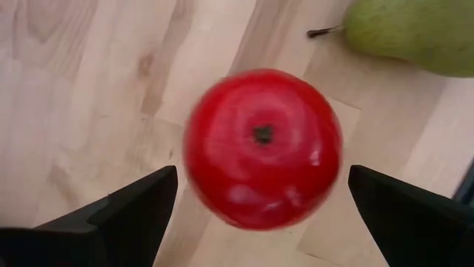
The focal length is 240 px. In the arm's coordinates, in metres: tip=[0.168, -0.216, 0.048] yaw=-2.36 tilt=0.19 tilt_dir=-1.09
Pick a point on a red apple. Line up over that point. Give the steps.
Red apple: at (263, 149)
Spot straight below the gripper: (261, 177)
Error right in the picture ≈ -0.002 m
Error up in the picture ≈ 0.018 m
Picture right, in the arm's axes = (cos(yaw), sin(yaw)) = (cos(-2.36), sin(-2.36)) = (-0.710, -0.704)
Picture up, in the arm's axes = (-sin(yaw), cos(yaw)) = (0.704, -0.710)
Move = error right × picture right + error up × picture up = -0.002 × (-0.710, -0.704) + 0.018 × (0.704, -0.710) = (0.014, -0.011) m
Goal = tip + move = (0.168, -0.216) + (0.014, -0.011) = (0.182, -0.227) m
Distance to move = √(0.014² + (-0.011)²) = 0.018 m
Lined up before the move (within 0.02 m)? 0.018 < 0.02, so yes
